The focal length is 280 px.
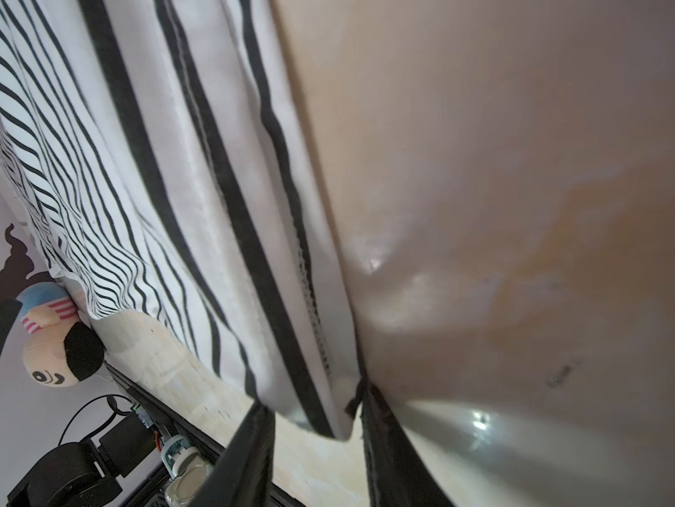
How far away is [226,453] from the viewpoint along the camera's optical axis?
0.068 metres

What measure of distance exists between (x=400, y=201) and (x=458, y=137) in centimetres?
1.6

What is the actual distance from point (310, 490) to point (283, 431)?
0.044 m

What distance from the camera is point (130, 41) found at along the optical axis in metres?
0.055

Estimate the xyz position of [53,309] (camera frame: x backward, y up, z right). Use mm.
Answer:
(-450, -88, -481)

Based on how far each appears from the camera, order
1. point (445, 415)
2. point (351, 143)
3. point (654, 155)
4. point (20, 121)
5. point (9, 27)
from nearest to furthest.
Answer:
1. point (654, 155)
2. point (351, 143)
3. point (445, 415)
4. point (9, 27)
5. point (20, 121)

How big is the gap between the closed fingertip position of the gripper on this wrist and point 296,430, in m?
0.067

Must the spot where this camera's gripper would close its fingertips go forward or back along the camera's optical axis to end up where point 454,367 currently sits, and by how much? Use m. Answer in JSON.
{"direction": "back", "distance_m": 0.023}

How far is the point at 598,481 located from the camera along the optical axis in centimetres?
6.6

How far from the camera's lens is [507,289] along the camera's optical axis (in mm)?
58

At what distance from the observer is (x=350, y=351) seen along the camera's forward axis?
89mm

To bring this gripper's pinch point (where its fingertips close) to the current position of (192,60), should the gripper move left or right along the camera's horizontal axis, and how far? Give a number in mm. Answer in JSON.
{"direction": "left", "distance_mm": 23}

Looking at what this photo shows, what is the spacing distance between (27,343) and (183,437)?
1.103 ft

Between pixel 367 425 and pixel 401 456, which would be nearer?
pixel 401 456

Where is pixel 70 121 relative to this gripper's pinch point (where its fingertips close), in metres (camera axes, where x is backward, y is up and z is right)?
(-0.035, 0.109, -0.127)

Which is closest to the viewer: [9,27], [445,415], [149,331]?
[445,415]

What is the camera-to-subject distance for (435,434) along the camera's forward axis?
0.290 ft

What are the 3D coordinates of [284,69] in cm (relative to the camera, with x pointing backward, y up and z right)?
(-6.0, 3.7, -1.2)

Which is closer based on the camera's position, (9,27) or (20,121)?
(9,27)

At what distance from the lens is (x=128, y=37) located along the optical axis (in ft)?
0.181

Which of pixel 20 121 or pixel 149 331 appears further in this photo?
pixel 149 331

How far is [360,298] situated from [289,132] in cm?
4.5

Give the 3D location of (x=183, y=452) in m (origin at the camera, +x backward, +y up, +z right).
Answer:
(-0.310, -0.205, -0.171)

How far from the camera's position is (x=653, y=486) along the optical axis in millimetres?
60

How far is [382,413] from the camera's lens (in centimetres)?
8.2

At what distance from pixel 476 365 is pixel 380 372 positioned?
0.030 meters

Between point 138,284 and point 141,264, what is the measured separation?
0.029 m
